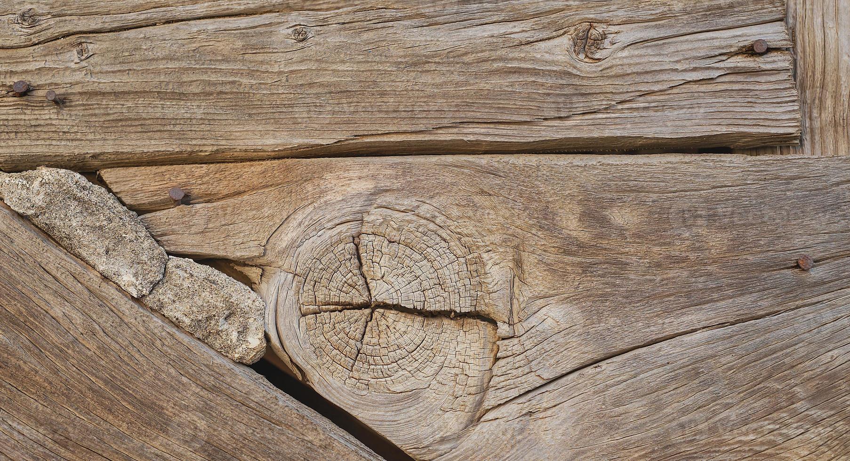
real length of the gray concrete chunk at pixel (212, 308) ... 8.5 centimeters
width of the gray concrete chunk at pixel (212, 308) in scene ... 4.8 centimeters
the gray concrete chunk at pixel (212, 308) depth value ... 42.0 centimeters
